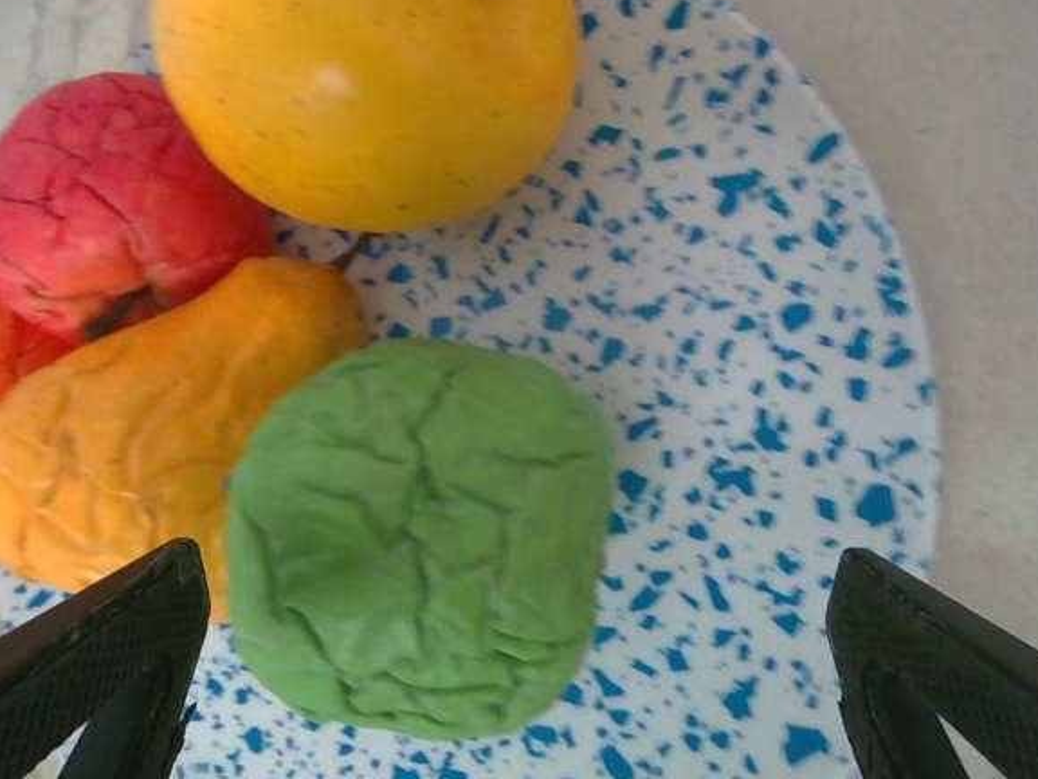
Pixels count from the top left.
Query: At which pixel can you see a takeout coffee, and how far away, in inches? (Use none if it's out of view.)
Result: none
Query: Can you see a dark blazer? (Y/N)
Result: N
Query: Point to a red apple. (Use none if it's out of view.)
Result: [94, 202]
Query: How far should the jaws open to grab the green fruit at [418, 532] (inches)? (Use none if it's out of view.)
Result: 2
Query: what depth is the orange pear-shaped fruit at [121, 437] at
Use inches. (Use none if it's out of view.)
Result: 5
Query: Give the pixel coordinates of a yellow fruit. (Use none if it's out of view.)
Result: [364, 58]
